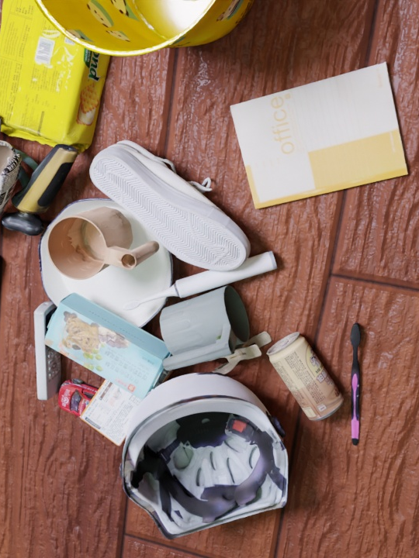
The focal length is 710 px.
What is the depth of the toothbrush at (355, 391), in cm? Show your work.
Edge pixels: (356, 323), (353, 445)
Actual span across the view ≈ 17.3 cm
Apparent span = sqrt((356 - 353)^2 + (445 - 323)^2) = 122 px
Depth = focal length * actual span / apparent span = 710 * 17.3 / 122 = 100.7 cm
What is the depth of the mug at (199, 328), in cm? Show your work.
Edge pixels: (164, 342), (247, 313)
Actual span across the view ≈ 12.2 cm
Apparent span = sqrt((247 - 164)^2 + (342 - 313)^2) = 88 px
Depth = focal length * actual span / apparent span = 710 * 12.2 / 88 = 98.4 cm
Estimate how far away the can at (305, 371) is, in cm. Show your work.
Edge pixels: (280, 339), (331, 415)
Actual span across the view ≈ 12.8 cm
Apparent span = sqrt((331 - 280)^2 + (415 - 339)^2) = 92 px
Depth = focal length * actual span / apparent span = 710 * 12.8 / 92 = 98.8 cm
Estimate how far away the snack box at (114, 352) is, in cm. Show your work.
Edge pixels: (52, 314), (164, 376)
Actual span across the view ≈ 18.3 cm
Apparent span = sqrt((164 - 52)^2 + (376 - 314)^2) = 128 px
Depth = focal length * actual span / apparent span = 710 * 18.3 / 128 = 101.5 cm
